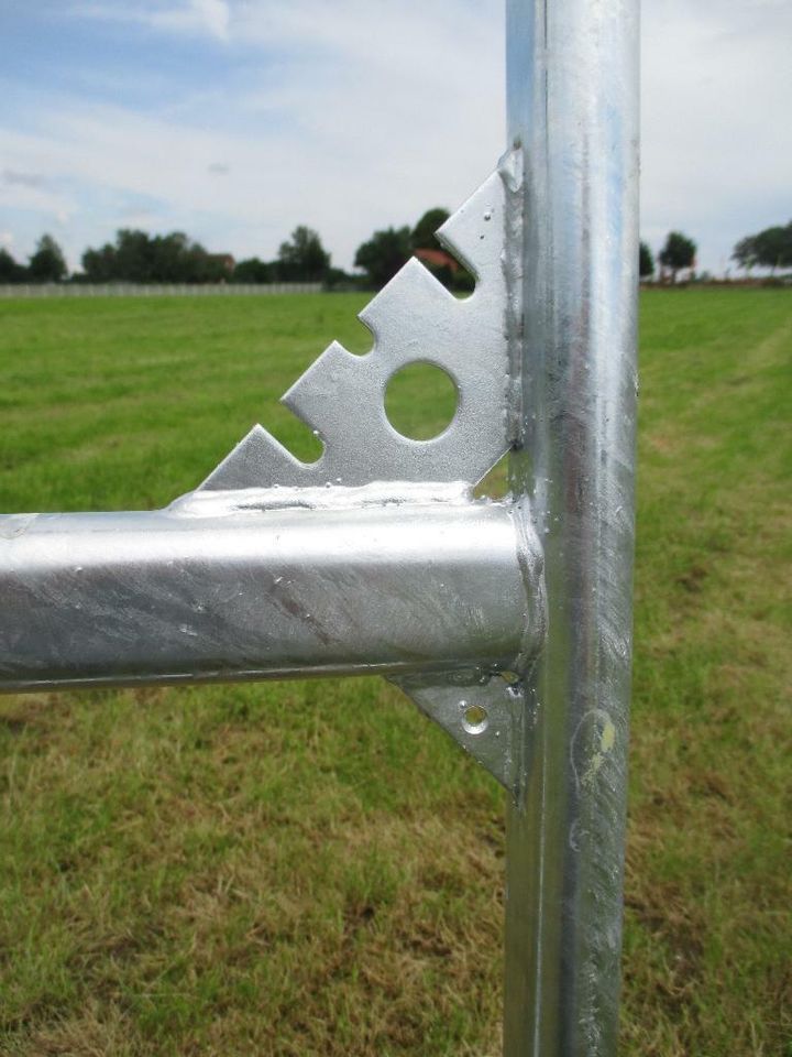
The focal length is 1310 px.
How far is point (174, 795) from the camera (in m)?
0.239
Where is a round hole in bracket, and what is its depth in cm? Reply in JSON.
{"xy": [420, 401], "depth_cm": 51.1}
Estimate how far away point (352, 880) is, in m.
0.221
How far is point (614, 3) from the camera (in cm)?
14.1
